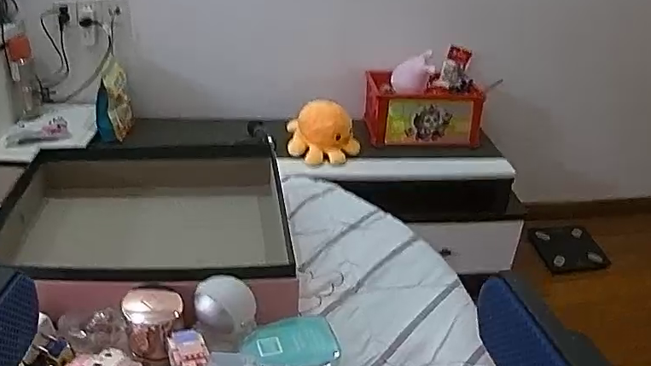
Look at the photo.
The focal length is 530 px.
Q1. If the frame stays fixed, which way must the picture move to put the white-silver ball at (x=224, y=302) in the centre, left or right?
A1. right

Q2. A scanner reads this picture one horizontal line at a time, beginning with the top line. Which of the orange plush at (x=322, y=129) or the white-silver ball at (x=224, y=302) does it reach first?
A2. the orange plush

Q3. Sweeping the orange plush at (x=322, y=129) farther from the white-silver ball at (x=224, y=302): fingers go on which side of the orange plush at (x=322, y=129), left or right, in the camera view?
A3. left

